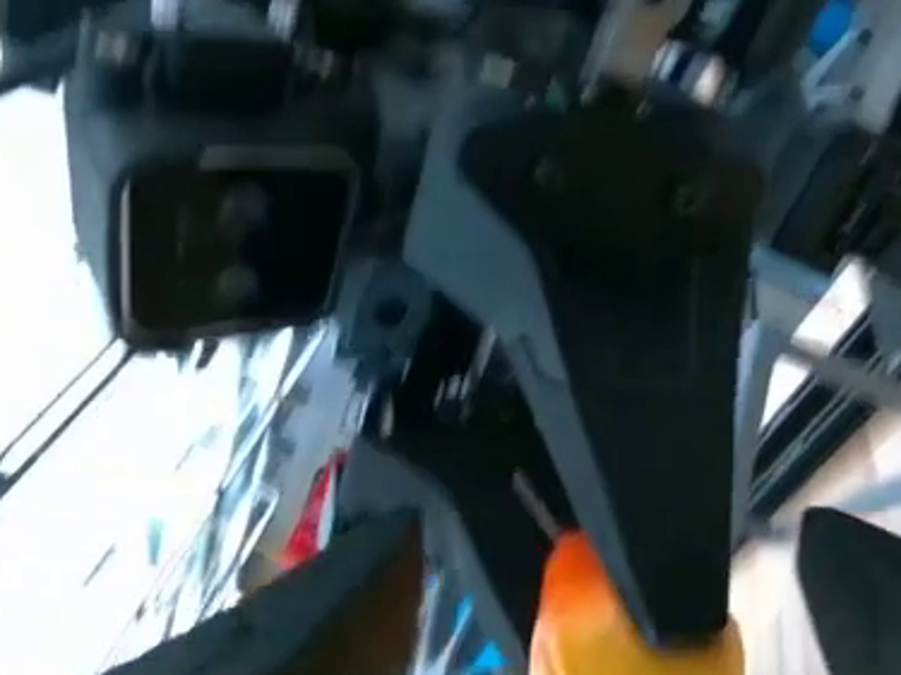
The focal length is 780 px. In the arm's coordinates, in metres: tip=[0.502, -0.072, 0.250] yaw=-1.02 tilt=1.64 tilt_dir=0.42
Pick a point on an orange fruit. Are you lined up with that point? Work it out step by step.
Orange fruit: pixel (628, 659)
Where the gripper would land if it went straight down: (618, 548)
Gap right in the picture ≈ -0.012 m
Gap up in the picture ≈ -0.006 m
Picture right, in the arm's axes = (cos(yaw), sin(yaw)) = (cos(-1.02), sin(-1.02)) = (0.523, -0.852)
Picture up, in the arm's axes = (-sin(yaw), cos(yaw)) = (0.852, 0.523)
Move = gap right * picture right + gap up * picture up = -0.012 * (0.523, -0.852) + (-0.006) * (0.852, 0.523) = (-0.011, 0.007) m
New position = tip + move = (0.502, -0.072) + (-0.011, 0.007) = (0.491, -0.065) m
Distance to move = sqrt((-0.011)^2 + 0.007^2) = 0.013 m
Lined up (within 0.02 m)? 0.013 < 0.02, so yes
